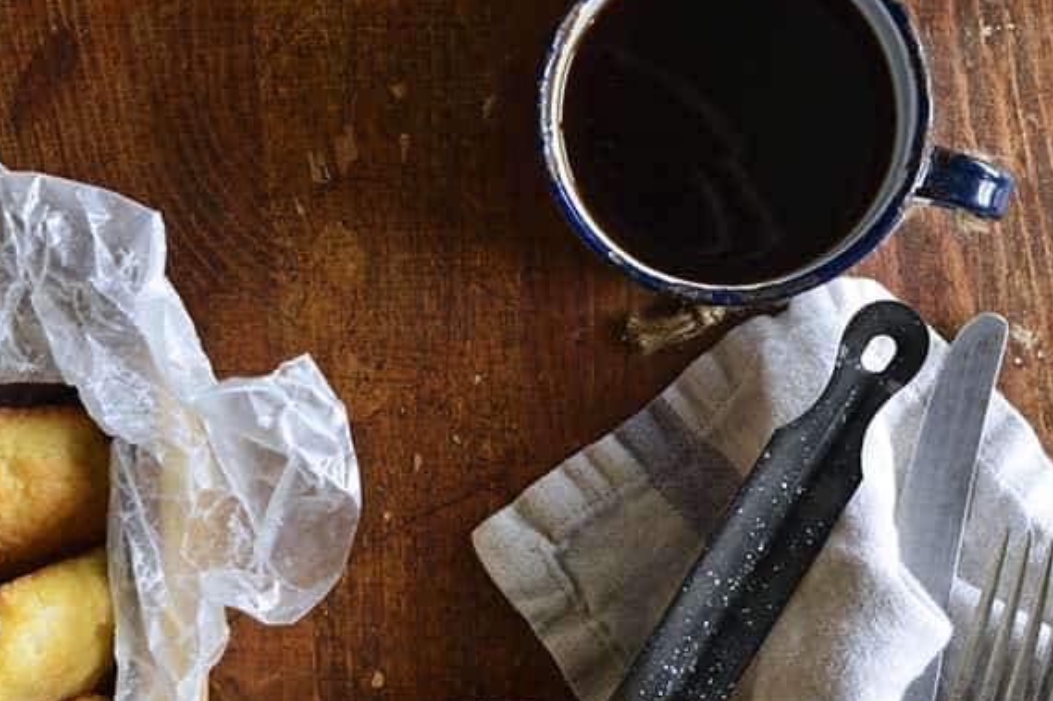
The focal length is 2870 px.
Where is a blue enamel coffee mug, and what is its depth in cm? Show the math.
Position in the image: (765, 119)
Edge pixels: (548, 54), (1013, 189)
Size in pixels = sqrt((1013 - 548)^2 + (189 - 54)^2) = 484 px
True size ≈ 11.4 cm
Depth = focal length * true size / size in pixels = 2870 * 11.4 / 484 = 67.6 cm
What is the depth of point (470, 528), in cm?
70.2
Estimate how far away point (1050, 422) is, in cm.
70.9
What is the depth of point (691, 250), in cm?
67.6
